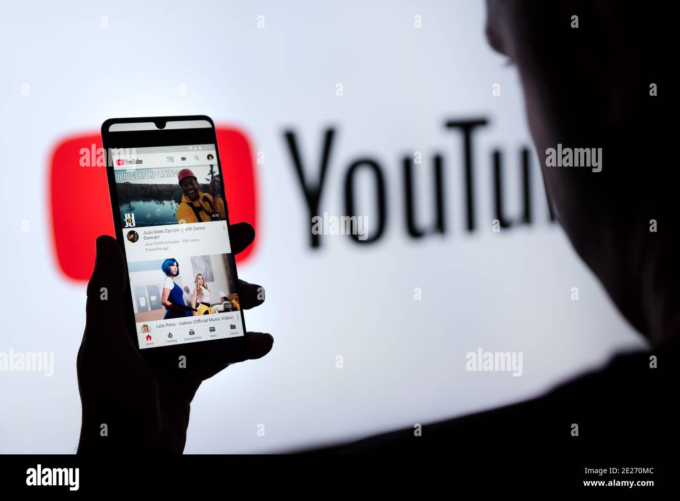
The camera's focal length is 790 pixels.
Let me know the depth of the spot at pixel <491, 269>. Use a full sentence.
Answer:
The spot at pixel <491, 269> lies at roughly 0.585 meters from the camera.
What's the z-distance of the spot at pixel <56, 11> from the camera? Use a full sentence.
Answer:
Along the camera's viewing axis, the spot at pixel <56, 11> is 0.558 meters out.
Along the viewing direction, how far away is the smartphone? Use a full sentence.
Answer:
Relative to the camera, the smartphone sits at a depth of 0.497 meters.
